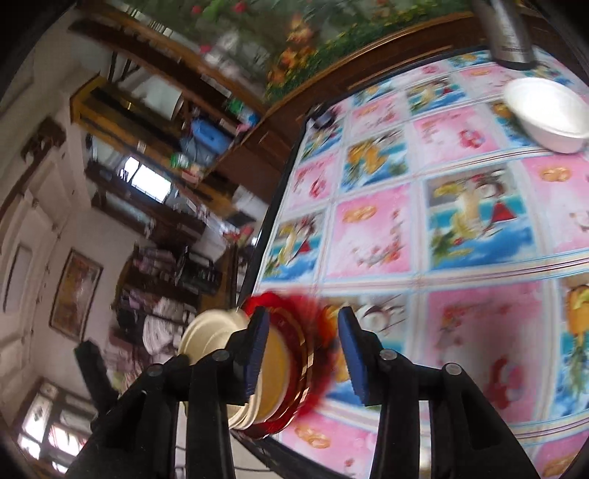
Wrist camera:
Q: Need to know if the point at (201, 206) is further from the camera than the point at (200, 244). Write 1 for yes and 0 for no.
A: 0
Q: Looking at this photo, what's the depth of the point at (312, 130)? Tell me briefly.
A: Roughly 57.7 cm.
Q: i need the depth for the point at (316, 73)
Tell me briefly.
A: Roughly 98.7 cm from the viewpoint.
Q: The point at (223, 185) is how far from the camera? Answer in a sentence.
A: Its depth is about 210.7 cm.
Q: Please tell me the depth of the point at (385, 339) as seen from the camera. Tell me briefly.
A: Roughly 21.0 cm from the viewpoint.
Q: If I'm looking through this camera, how far away is the point at (317, 94)? Tell me briefly.
A: Maybe 108.7 cm.
Q: The point at (200, 244) and the point at (317, 94): distance? Tell me briefly.
A: Just about 302.7 cm.
